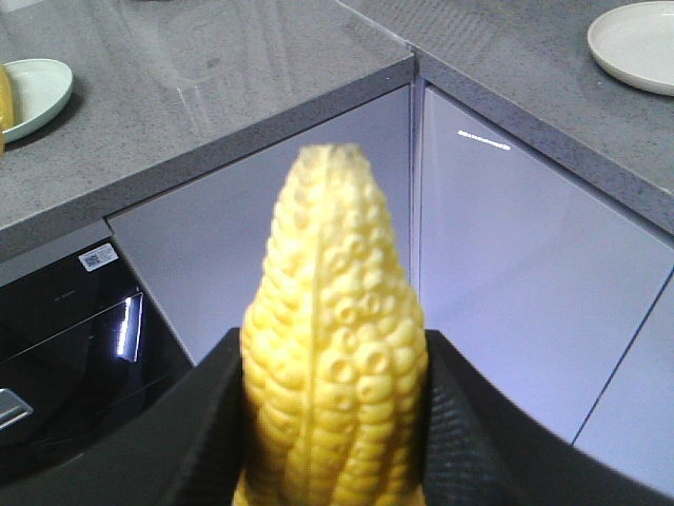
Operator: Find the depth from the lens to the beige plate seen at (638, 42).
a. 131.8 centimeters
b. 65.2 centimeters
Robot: b
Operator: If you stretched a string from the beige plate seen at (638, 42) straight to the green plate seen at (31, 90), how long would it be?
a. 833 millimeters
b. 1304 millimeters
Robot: a
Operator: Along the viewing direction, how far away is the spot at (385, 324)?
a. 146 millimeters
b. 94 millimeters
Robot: b
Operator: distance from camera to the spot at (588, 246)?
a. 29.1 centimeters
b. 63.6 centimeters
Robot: b
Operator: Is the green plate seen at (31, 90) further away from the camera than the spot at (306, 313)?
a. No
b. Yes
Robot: b
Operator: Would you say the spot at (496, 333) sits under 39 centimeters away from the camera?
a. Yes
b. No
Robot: b
